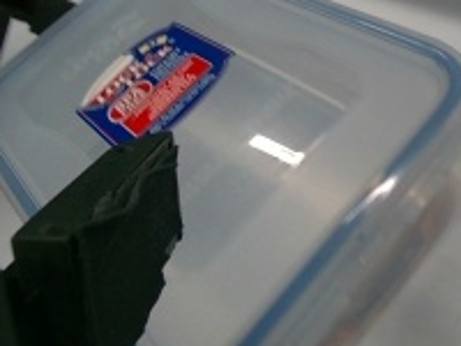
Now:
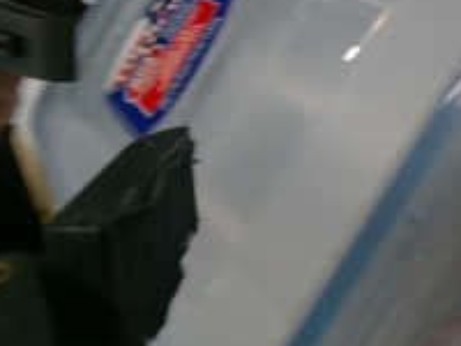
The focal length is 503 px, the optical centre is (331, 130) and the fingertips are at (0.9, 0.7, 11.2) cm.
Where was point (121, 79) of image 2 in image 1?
[102, 100]
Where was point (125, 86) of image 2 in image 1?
[109, 107]
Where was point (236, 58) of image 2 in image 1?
[222, 116]
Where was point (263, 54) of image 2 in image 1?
[247, 119]
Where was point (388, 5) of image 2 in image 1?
[349, 108]
